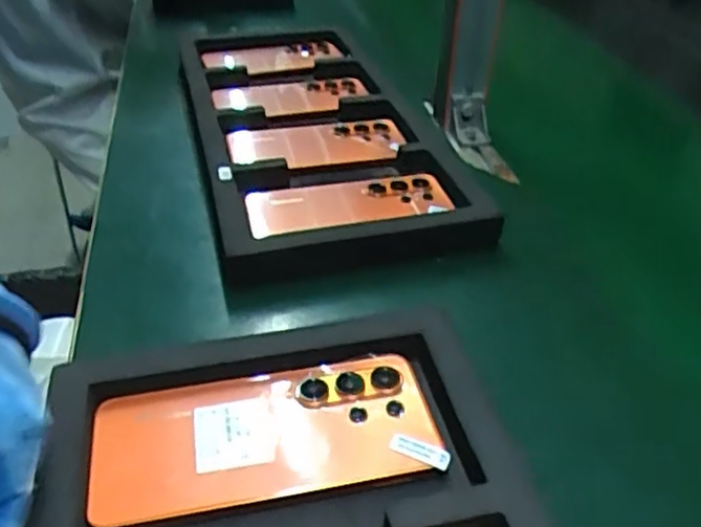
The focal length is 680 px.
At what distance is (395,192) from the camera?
0.582 m

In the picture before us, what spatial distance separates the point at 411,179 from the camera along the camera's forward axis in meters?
0.591

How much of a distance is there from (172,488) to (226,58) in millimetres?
596

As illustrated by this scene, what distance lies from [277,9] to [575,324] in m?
0.776

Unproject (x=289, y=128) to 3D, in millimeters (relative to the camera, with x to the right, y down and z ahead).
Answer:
(-60, -133, 670)

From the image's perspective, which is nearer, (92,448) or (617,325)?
(92,448)

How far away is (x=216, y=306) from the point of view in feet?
1.636

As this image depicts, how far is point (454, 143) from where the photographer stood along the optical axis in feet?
2.337

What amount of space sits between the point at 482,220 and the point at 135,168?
343 millimetres

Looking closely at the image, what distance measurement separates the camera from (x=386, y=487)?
0.325m

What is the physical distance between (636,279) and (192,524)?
1090 mm

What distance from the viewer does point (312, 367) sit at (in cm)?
37.6

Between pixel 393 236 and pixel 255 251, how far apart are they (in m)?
0.109

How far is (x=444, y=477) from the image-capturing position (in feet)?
1.076

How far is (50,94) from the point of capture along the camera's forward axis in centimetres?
109.0

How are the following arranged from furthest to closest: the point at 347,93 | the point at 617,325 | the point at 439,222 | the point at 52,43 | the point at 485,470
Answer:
the point at 617,325, the point at 52,43, the point at 347,93, the point at 439,222, the point at 485,470

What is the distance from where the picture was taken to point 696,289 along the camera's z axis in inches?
45.95

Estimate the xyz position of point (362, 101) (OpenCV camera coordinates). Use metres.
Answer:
(0.012, -0.170, 0.709)

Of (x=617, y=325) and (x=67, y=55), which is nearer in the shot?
(x=67, y=55)

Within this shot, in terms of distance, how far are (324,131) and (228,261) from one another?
22.1cm

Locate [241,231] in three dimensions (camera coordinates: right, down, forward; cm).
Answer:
(-8.3, -2.5, 52.1)

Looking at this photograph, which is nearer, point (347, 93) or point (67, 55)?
point (347, 93)

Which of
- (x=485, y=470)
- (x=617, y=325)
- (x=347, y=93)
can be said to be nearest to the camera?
(x=485, y=470)
